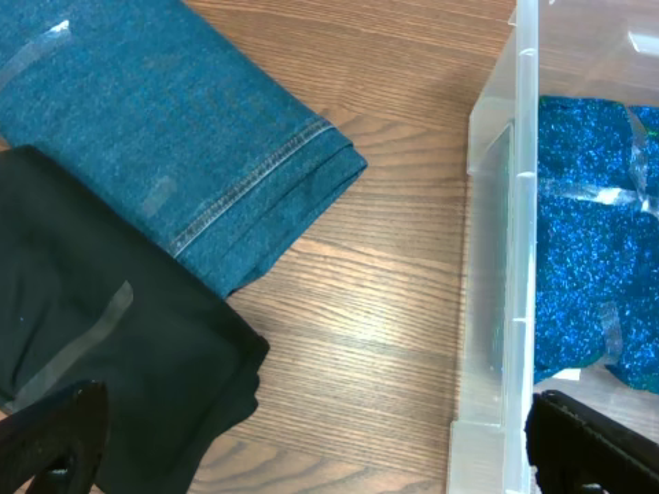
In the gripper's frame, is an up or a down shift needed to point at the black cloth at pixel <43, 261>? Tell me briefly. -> It's down in the gripper's frame.
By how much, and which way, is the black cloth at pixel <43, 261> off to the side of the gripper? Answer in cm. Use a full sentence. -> Compared with the fingertips, the black cloth at pixel <43, 261> sits off to the side by 18.7 cm left.
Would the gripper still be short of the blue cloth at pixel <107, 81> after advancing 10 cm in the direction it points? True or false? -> True
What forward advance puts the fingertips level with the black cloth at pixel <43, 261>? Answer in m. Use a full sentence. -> The axial distance from the jaws to the black cloth at pixel <43, 261> is 0.193 m.
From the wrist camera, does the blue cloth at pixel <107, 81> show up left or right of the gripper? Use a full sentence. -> Measured against the claw, the blue cloth at pixel <107, 81> lies left.
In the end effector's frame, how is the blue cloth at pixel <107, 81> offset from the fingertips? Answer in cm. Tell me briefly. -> Shift 16.0 cm left, 3.8 cm up and 28.1 cm forward.
